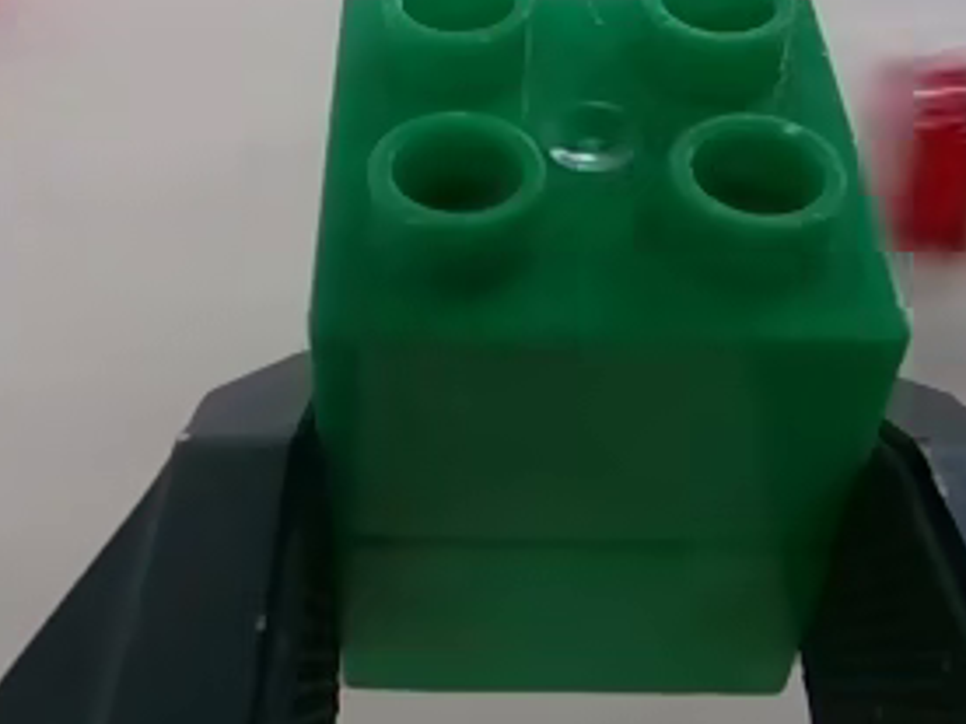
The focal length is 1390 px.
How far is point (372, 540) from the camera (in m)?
0.09
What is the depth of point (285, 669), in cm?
6.9
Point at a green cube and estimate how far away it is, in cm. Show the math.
Pixel: (610, 327)
Edge pixels: (312, 322), (904, 330)
Size in the image = √((904 - 312)² + (330 - 322)²) = 592 px
True size ≈ 3.2 cm
Depth = focal length · true size / size in the image = 1390 · 3.2 / 592 = 7.5 cm
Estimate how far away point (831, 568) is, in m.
0.09
